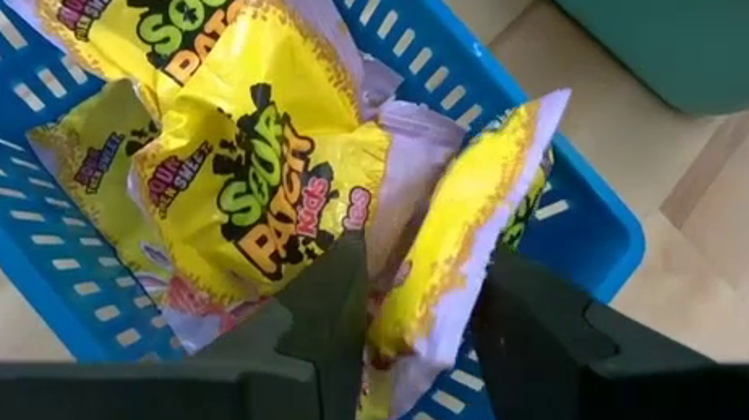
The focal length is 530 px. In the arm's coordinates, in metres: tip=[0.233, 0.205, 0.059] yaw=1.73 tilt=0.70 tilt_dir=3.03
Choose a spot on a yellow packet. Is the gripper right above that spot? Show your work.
Yellow packet: at (470, 245)
Going straight down, the gripper lands at: (417, 252)
Error right in the picture: about 0.002 m
Error up in the picture: about -0.002 m
Picture right, in the arm's axes = (cos(yaw), sin(yaw)) = (cos(1.73), sin(1.73)) = (-0.159, 0.987)
Picture up, in the arm's axes = (-sin(yaw), cos(yaw)) = (-0.987, -0.159)
Move = error right * picture right + error up * picture up = 0.002 * (-0.159, 0.987) + (-0.002) * (-0.987, -0.159) = (0.002, 0.002) m
New position = tip + move = (0.233, 0.205) + (0.002, 0.002) = (0.235, 0.207) m
Length of the move = sqrt(0.002^2 + 0.002^2) = 0.003 m
Lined up (within 0.02 m)? 0.003 < 0.02, so yes
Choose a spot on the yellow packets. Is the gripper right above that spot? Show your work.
Yellow packets: at (253, 156)
Going straight down, the gripper lands at: (417, 252)
Error right in the picture: about -0.034 m
Error up in the picture: about 0.019 m
Picture right, in the arm's axes = (cos(yaw), sin(yaw)) = (cos(1.73), sin(1.73)) = (-0.159, 0.987)
Picture up, in the arm's axes = (-sin(yaw), cos(yaw)) = (-0.987, -0.159)
Move = error right * picture right + error up * picture up = -0.034 * (-0.159, 0.987) + 0.019 * (-0.987, -0.159) = (-0.013, -0.037) m
New position = tip + move = (0.233, 0.205) + (-0.013, -0.037) = (0.220, 0.168) m
Length of the move = sqrt((-0.013)^2 + (-0.037)^2) = 0.039 m
Lined up (within 0.02 m)? 0.039 >= 0.02, so no
